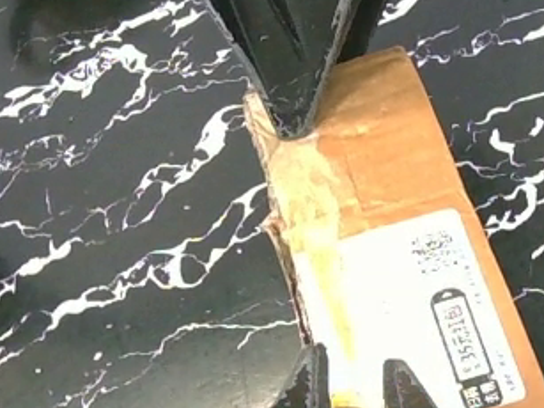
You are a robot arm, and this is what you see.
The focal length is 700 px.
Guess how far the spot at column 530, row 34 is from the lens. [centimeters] 37.2 cm
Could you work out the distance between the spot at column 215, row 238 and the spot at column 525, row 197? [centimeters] 15.5 cm
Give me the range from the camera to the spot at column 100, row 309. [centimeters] 35.2 cm
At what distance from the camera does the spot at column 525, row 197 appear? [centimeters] 32.6 cm
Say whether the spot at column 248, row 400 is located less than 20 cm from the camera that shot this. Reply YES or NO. NO
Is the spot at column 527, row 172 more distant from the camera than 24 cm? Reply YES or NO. YES
